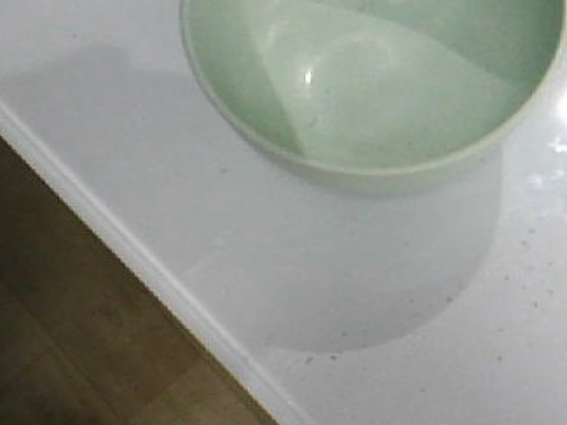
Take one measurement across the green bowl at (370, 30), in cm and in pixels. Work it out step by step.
True size ≈ 12.7 cm
Opposite edges: (184, 34), (560, 34)
Size in pixels = 560 - 184 = 376 px
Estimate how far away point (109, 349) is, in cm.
128.9
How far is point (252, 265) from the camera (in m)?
0.332
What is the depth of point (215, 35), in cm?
31.2
